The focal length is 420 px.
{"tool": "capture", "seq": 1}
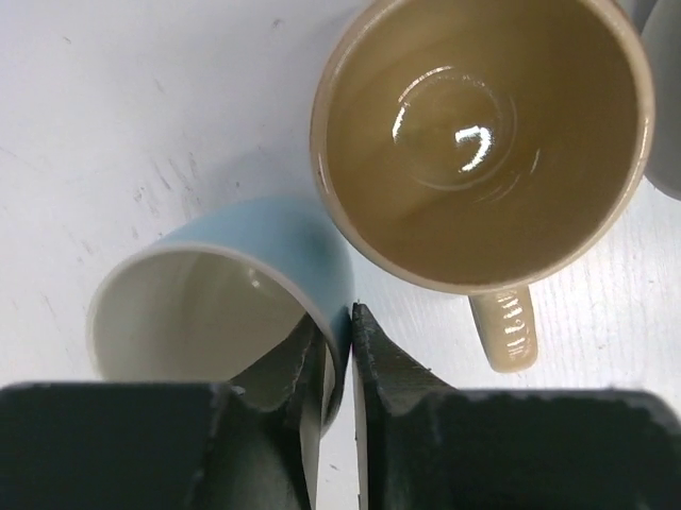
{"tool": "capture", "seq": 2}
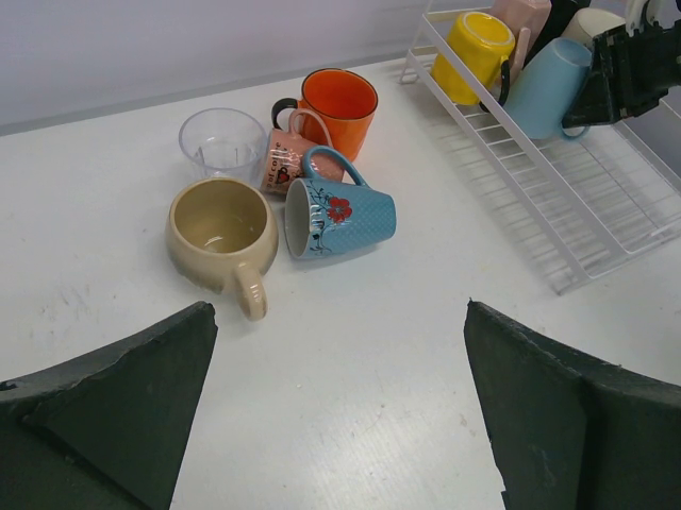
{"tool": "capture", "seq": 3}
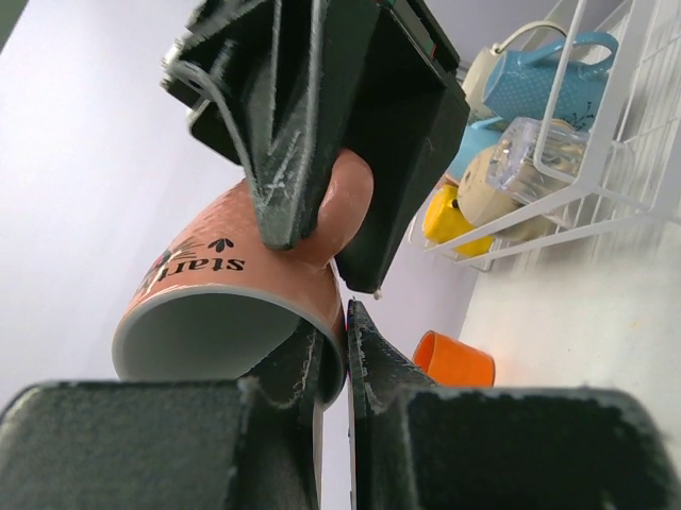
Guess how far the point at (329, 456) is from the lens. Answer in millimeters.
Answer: 668 mm.
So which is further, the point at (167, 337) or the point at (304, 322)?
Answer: The point at (167, 337).
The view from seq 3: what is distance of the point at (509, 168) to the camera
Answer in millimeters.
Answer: 345 mm.
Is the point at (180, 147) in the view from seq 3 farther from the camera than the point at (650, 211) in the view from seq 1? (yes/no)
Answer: Yes.
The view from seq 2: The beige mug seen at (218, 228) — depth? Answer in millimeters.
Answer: 421 mm.
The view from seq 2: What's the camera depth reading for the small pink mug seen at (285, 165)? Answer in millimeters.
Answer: 442 mm.
